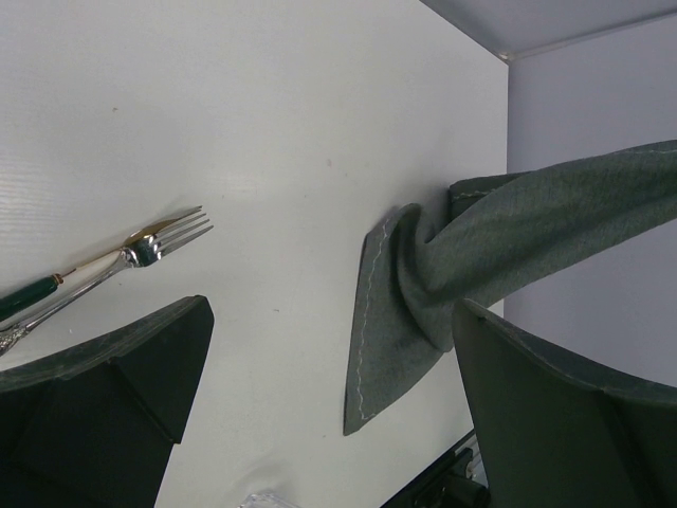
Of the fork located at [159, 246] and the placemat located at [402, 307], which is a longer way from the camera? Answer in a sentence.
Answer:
The placemat is the farther one.
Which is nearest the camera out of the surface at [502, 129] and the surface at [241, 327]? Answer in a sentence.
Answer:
The surface at [241, 327] is closer to the camera.
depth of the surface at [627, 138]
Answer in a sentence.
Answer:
It's roughly 28.5 inches from the lens.
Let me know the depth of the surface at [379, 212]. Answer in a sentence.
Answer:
The depth is 20.5 inches.
